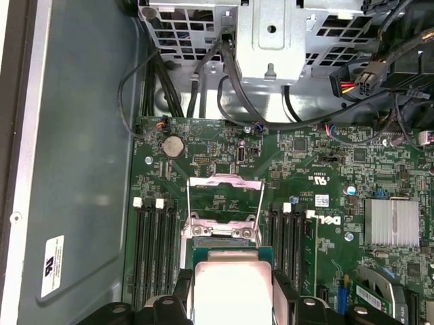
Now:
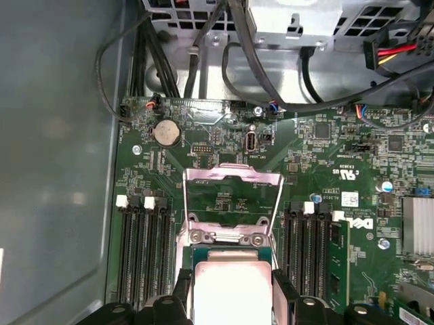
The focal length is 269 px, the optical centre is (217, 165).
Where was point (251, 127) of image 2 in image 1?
[242, 142]
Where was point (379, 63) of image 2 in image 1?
[343, 92]
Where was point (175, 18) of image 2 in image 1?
[179, 52]
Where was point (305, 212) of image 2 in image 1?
[284, 211]
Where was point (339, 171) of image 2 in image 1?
[313, 178]
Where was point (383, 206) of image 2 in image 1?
[349, 206]
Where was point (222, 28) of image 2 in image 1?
[218, 60]
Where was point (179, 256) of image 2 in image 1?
[183, 246]
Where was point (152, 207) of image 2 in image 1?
[161, 207]
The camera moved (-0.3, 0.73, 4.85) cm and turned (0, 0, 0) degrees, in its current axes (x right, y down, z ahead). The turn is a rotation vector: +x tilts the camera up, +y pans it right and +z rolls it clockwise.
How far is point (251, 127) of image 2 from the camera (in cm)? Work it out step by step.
In image 1: (242, 142)
Lens distortion: small
With the camera's turn undone = (242, 142) rotated by (0, 0, 0) degrees = (242, 142)
Shift in y = 142 - 127 = 15 px
Pixels from centre = 142 - 165 = -23 px
Depth = (focal length × move down - pixels from centre × move ahead) / shift = (269 × 0.73 - (-23) × 4.85) / 15 = (196.37 - (-111.55)) / 15 = 307.92 / 15 = 20.5 cm
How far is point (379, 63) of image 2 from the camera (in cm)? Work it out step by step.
In image 1: (343, 92)
Lens distortion: small
With the camera's turn undone = (343, 92) rotated by (0, 0, 0) degrees = (343, 92)
Shift in x = 343 - 379 = -36 px
Pixels from centre = 343 - 217 = 126 px
Depth = (focal length × move right - pixels from centre × move ahead) / shift = (269 × (-0.3) - 126 × 4.85) / (-36) = (-80.7 - 611.1) / (-36) = -691.8 / (-36) = 19.2 cm
